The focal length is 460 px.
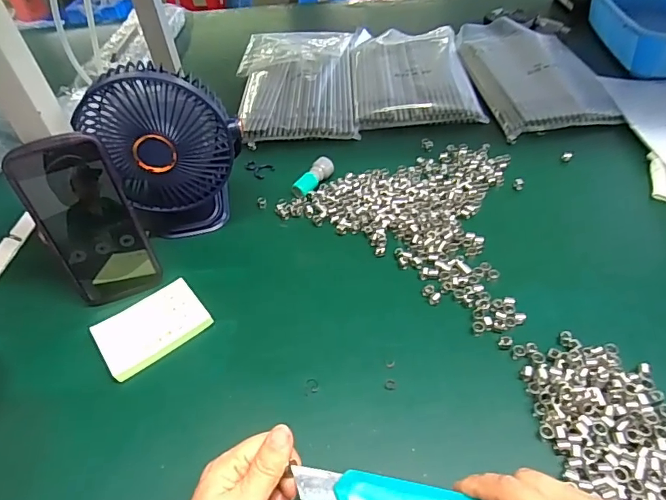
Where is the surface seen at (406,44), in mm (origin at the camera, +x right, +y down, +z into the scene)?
(130, -363, 819)

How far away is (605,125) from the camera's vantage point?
642mm

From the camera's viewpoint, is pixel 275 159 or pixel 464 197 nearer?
pixel 464 197

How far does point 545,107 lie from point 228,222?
0.460 meters

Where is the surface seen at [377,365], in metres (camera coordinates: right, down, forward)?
(0.039, 0.100, 0.401)

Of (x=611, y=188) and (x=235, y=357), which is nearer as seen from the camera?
(x=235, y=357)

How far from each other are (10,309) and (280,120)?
41.0 cm

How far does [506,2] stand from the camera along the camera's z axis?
100.5 centimetres

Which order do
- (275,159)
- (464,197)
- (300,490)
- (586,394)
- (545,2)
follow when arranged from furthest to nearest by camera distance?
1. (545,2)
2. (275,159)
3. (464,197)
4. (586,394)
5. (300,490)

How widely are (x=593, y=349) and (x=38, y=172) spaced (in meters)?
0.489

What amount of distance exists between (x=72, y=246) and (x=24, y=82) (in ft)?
0.481

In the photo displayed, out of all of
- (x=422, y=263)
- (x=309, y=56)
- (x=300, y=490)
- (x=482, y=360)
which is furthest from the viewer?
(x=309, y=56)

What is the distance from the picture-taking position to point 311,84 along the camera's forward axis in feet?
2.442

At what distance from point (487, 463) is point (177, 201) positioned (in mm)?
381

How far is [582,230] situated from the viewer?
1.624 ft

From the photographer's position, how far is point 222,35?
40.74 inches

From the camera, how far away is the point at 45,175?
393mm

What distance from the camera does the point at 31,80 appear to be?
0.365 meters

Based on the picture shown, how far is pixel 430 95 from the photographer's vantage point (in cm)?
70.2

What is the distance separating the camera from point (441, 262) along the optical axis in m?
0.469

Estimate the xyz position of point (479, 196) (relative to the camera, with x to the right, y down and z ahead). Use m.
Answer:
(0.172, -0.063, 0.543)

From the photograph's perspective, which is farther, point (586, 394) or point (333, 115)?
point (333, 115)

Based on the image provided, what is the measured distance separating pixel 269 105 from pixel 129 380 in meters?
0.467
